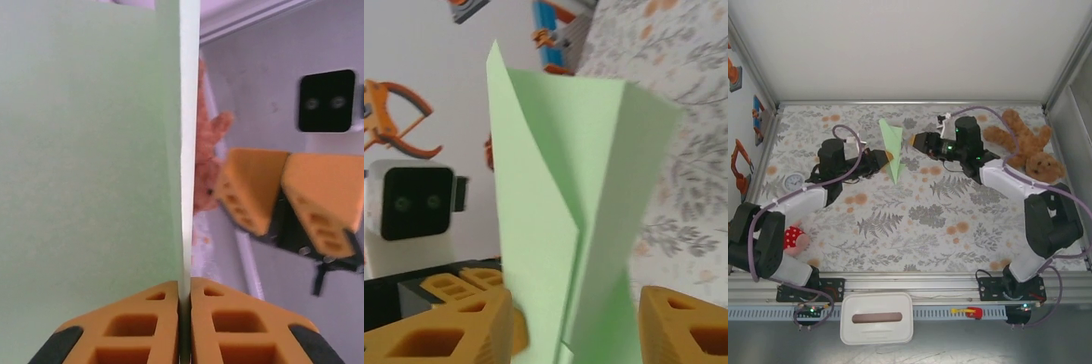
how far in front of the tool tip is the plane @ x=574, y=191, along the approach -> 5.0 cm
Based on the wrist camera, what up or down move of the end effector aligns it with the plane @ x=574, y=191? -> 0.5 cm up
